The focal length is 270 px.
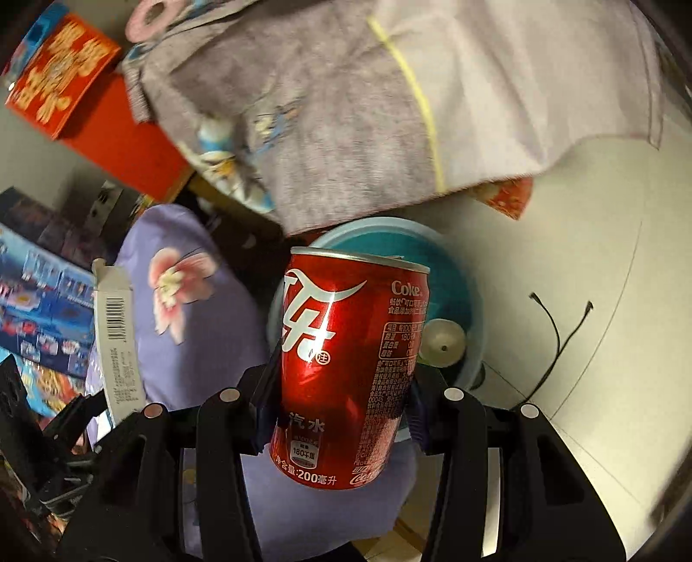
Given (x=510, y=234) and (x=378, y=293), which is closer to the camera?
(x=378, y=293)

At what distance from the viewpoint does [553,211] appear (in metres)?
0.55

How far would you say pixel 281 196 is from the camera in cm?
34.8

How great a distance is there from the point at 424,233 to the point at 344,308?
202 millimetres

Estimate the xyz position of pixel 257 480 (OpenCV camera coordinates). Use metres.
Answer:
(-0.074, 0.175, 0.173)

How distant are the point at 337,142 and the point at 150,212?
0.43 metres

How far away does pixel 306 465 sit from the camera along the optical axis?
0.08 metres

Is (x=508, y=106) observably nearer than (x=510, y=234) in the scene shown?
Yes

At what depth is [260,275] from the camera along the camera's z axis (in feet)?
2.54

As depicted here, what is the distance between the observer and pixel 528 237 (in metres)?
0.58

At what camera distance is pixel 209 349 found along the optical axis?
0.26 metres

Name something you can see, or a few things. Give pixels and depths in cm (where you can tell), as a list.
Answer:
- black cord [560,349]
- red Coke can [346,368]: 7.7 cm
- round pale lid [443,344]
- teal bin [459,298]: 24.6 cm

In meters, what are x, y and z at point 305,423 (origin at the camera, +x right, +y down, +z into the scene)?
(-0.012, 0.049, 0.079)

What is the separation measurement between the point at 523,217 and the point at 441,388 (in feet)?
2.38

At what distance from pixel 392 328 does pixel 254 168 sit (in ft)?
1.79

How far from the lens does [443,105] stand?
25.5 cm

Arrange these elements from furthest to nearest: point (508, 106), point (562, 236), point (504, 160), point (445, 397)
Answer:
point (562, 236)
point (504, 160)
point (508, 106)
point (445, 397)

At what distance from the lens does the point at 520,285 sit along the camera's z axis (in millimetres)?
555
